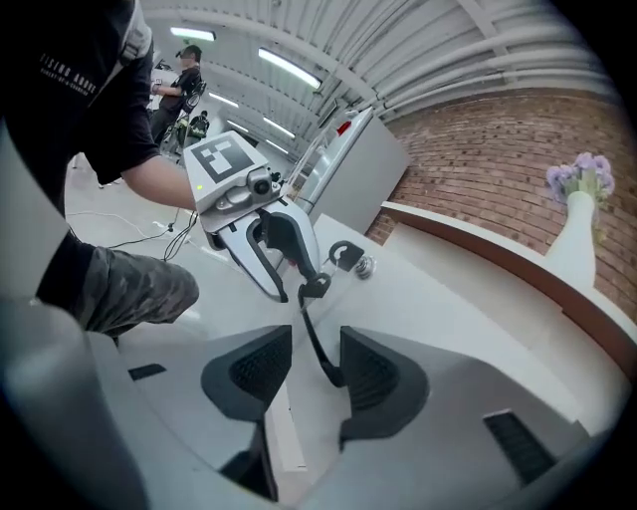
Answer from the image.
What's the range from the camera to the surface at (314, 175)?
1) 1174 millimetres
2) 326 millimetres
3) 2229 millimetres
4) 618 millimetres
1) 1174 millimetres
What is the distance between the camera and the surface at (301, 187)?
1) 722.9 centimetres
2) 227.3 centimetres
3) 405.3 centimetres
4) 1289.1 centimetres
2) 227.3 centimetres
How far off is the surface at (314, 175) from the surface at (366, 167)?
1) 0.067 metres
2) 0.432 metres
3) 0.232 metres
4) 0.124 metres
2) 0.432 metres
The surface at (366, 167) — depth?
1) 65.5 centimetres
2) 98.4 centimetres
2) 98.4 centimetres
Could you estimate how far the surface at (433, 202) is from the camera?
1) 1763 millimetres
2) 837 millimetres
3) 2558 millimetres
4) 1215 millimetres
2) 837 millimetres
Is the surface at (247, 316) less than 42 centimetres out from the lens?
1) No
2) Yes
1) No
